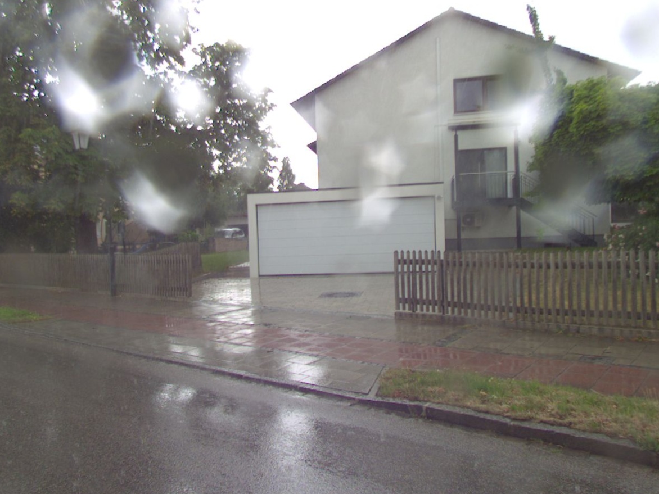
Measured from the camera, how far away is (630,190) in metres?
11.2

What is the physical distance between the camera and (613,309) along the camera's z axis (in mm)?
7685

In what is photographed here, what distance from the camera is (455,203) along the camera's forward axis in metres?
21.0

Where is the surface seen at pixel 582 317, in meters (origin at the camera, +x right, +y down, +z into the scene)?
(3.47, 0.95, 8.03)

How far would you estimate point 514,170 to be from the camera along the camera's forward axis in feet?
73.1

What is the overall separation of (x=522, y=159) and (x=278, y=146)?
31.7ft

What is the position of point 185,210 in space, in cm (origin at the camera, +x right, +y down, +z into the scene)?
(-963, -235, 3670)

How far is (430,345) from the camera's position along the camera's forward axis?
9.07 metres

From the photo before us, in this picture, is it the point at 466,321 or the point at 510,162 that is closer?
the point at 466,321

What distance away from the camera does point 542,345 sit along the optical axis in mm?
8004

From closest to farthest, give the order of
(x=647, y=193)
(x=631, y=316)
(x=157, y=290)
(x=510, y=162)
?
(x=631, y=316)
(x=647, y=193)
(x=157, y=290)
(x=510, y=162)

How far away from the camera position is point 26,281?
17287 millimetres

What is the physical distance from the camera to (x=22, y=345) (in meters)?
8.66

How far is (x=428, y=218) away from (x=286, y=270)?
458cm

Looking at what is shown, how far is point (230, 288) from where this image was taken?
603 inches

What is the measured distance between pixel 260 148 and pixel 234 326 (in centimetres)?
1429

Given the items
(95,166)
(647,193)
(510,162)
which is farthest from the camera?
(510,162)

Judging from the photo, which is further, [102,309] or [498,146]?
[498,146]

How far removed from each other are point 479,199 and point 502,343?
48.9 feet

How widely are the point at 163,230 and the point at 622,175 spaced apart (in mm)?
31238

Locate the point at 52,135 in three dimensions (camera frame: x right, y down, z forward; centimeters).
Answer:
(-792, -309, 1546)

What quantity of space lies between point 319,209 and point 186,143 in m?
6.07

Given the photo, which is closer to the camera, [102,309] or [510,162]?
[102,309]
